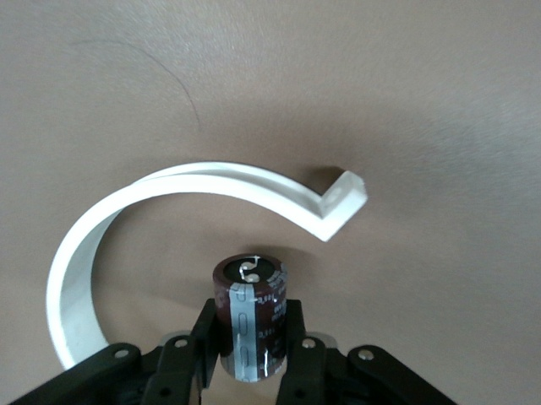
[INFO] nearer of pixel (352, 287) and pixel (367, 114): Pixel (367, 114)
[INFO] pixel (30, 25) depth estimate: 5.4 in
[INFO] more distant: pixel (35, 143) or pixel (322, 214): Pixel (35, 143)
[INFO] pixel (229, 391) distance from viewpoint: 7.6 in
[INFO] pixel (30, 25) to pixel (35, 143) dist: 2.0 in
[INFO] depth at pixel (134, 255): 6.6 in
